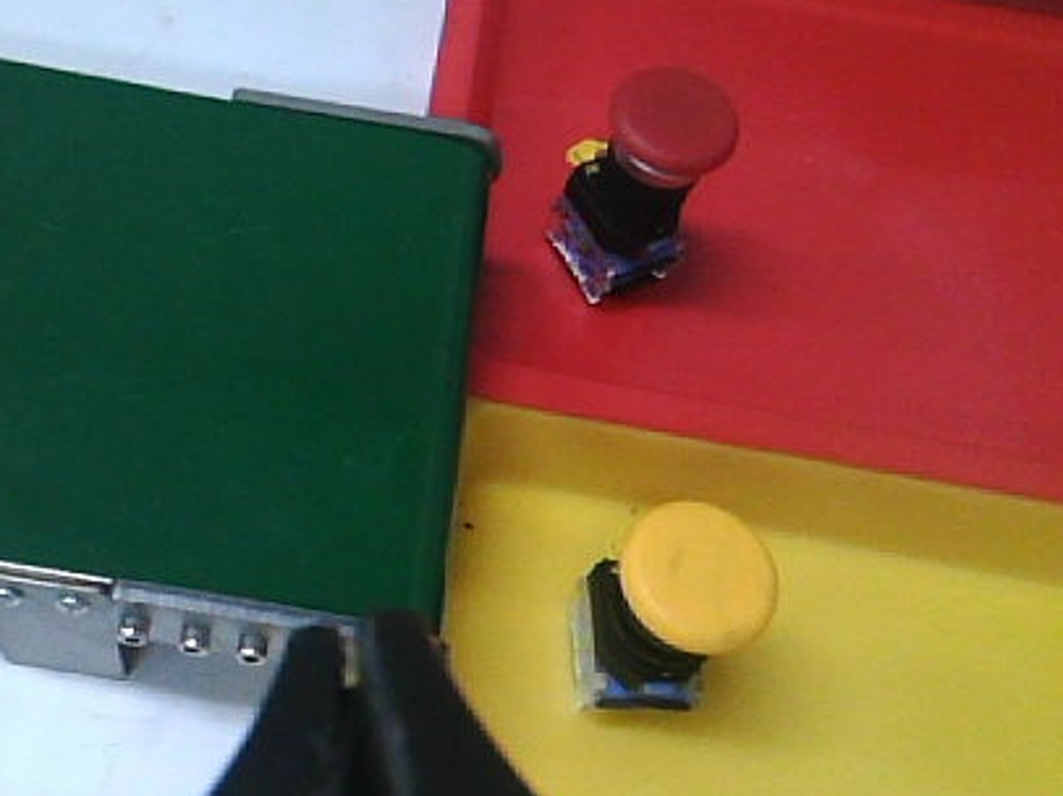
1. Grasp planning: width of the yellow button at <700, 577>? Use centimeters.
about 3.7 cm
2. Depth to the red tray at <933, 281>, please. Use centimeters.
about 44.5 cm
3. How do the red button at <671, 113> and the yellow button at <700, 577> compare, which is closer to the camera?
the yellow button
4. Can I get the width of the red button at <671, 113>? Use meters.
about 0.036 m
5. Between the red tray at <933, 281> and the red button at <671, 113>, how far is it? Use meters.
about 0.137 m
